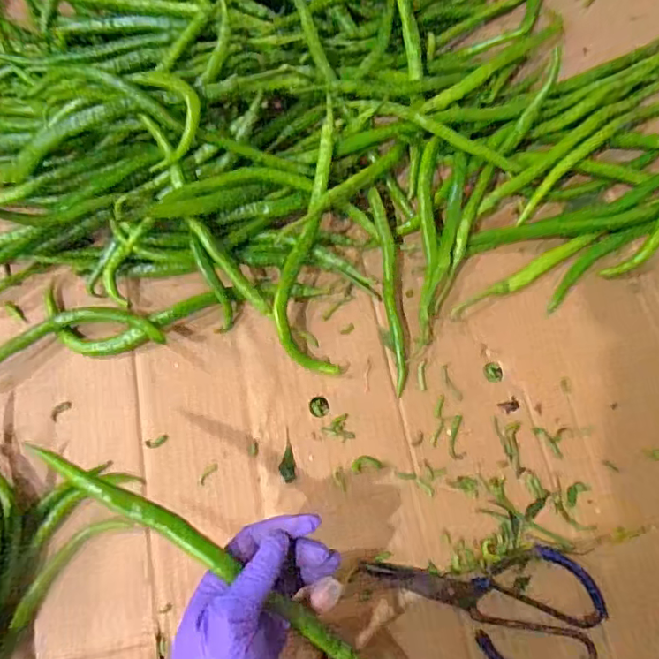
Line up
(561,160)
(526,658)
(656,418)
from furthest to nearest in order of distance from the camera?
(561,160)
(656,418)
(526,658)

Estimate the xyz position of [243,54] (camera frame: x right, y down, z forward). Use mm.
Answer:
(-81, -258, 518)

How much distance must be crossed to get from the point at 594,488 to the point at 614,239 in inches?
9.33

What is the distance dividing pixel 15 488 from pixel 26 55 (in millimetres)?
439

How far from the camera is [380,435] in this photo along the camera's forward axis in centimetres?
48.3

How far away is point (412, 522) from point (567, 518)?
13.1 centimetres

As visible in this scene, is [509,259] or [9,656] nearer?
[9,656]

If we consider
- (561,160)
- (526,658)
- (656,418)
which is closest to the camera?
(526,658)

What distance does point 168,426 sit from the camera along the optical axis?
0.488 m

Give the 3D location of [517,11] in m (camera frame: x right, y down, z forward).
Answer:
(0.221, -0.374, 0.651)

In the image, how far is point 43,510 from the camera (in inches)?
17.79

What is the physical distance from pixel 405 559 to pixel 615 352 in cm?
27.2

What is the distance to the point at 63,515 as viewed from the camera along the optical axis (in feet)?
1.480

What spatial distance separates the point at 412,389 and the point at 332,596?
0.201m

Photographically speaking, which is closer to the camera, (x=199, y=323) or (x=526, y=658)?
(x=526, y=658)

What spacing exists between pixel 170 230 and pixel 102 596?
12.53 inches

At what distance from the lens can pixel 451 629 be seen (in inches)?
16.94

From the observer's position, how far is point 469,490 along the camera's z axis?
0.465 metres

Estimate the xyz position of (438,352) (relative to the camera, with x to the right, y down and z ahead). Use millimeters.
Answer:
(102, 21, 511)

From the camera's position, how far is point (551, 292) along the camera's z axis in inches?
20.88

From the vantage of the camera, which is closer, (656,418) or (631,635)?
(631,635)

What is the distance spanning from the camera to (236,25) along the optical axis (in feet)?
1.779

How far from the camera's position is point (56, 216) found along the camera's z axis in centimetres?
48.5
